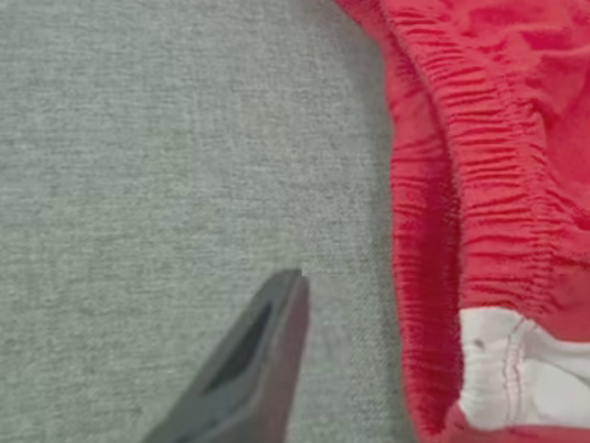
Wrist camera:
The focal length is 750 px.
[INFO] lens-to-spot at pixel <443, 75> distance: 17 centimetres
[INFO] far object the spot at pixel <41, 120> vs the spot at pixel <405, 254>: The spot at pixel <41, 120>
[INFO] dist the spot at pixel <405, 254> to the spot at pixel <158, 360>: 6 centimetres
